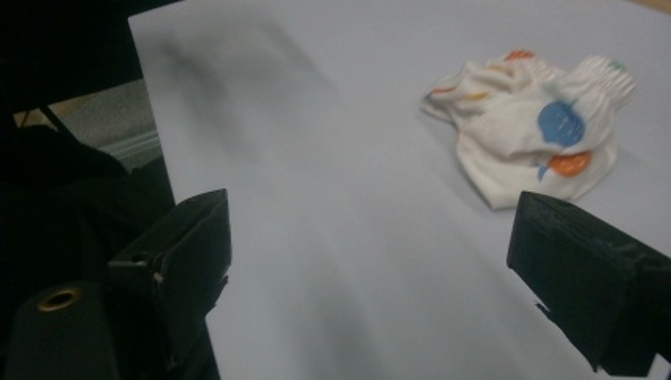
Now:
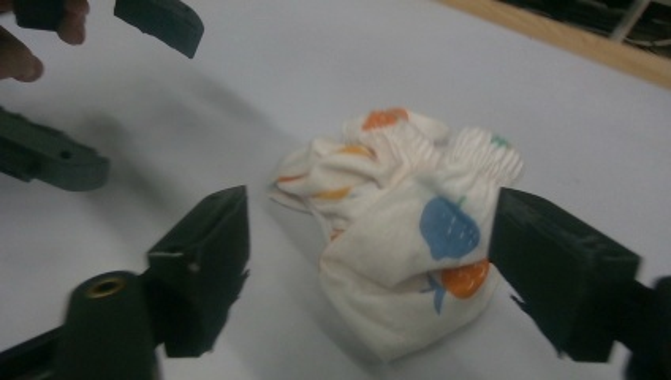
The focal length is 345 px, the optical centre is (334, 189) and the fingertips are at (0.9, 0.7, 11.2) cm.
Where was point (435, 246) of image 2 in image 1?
[547, 133]
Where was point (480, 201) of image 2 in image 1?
[590, 104]
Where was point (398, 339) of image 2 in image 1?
[505, 191]
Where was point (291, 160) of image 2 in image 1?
[446, 79]
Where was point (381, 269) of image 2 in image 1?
[502, 142]
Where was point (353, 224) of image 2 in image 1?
[487, 113]
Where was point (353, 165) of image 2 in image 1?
[494, 76]
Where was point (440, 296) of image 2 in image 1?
[543, 171]
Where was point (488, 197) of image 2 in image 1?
[597, 102]
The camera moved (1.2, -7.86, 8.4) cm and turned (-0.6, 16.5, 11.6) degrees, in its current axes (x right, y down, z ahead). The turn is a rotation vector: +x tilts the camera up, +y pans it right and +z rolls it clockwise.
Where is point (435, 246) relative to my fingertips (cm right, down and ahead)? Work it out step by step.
In image 1: (547, 133)
Lens distortion: small
With the camera's turn undone = (547, 133) rotated by (0.6, -16.5, -11.6) degrees = (415, 108)
Parallax in y = 108 - 246 = -138 px
Pixels from centre = 108 - 189 = -81 px
Depth = (focal length × move down - pixels from centre × move ahead) / parallax = (345 × (-7.86) - (-81) × 8.4) / (-138) = (-2711.7 - (-680.4)) / (-138) = -2031.3 / (-138) = 14.7 cm
Right of the camera = (x - centre x) × depth / focal length = (435 - 334) × 14.7 / 345 = 4.3 cm
Down from the camera = (y - centre y) × depth / focal length = (246 - 189) × 14.7 / 345 = 2.4 cm
Offset = (right, down, depth) - fingertips = (4.3, 2.4, 14.7) - (0.9, 0.7, 11.2) = (3.4, 1.7, 3.5) cm
Between the fingers? no
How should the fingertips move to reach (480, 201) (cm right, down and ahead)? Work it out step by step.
In image 1: (590, 104)
Lens distortion: small
With the camera's turn undone = (590, 104) rotated by (0.6, -16.5, -11.6) degrees = (443, 78)
Parallax in y = 78 - 201 = -123 px
Pixels from centre = 78 - 189 = -111 px
Depth = (focal length × move down - pixels from centre × move ahead) / parallax = (345 × (-7.86) - (-111) × 8.4) / (-123) = (-2711.7 - (-932.4)) / (-123) = -1779.3 / (-123) = 14.5 cm
Right of the camera = (x - centre x) × depth / focal length = (480 - 334) × 14.5 / 345 = 6.1 cm
Down from the camera = (y - centre y) × depth / focal length = (201 - 189) × 14.5 / 345 = 0.5 cm
Offset = (right, down, depth) - fingertips = (6.1, 0.5, 14.5) - (0.9, 0.7, 11.2) = (5.2, -0.2, 3.3) cm
Between the fingers? no
